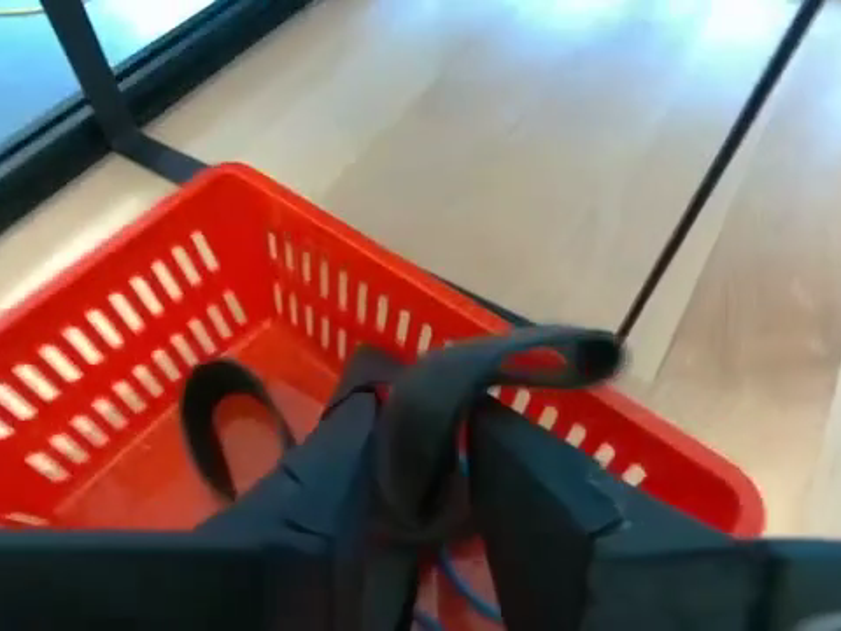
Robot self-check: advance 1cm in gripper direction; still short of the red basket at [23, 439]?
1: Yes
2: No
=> 1
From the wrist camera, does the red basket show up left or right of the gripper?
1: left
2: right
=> 1
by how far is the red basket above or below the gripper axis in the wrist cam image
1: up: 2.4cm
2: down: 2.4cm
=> 2
